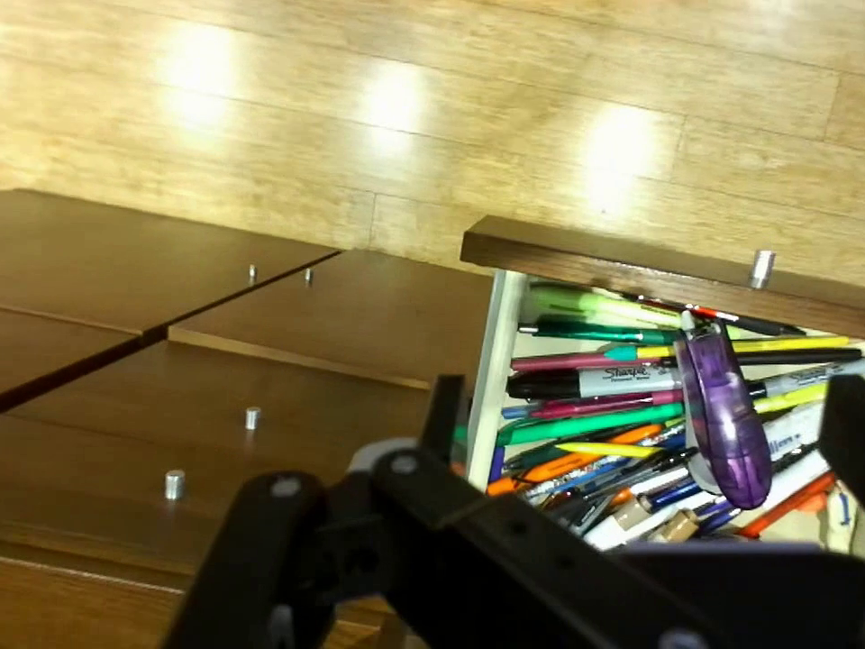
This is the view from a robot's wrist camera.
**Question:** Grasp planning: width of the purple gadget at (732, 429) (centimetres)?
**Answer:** 4.4 cm

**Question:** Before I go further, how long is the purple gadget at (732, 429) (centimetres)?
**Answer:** 11.7 cm

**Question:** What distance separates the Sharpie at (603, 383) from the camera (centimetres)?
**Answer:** 45.9 cm

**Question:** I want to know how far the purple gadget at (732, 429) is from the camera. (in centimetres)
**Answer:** 40.7 cm

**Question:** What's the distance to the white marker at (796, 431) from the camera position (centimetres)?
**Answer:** 45.5 cm

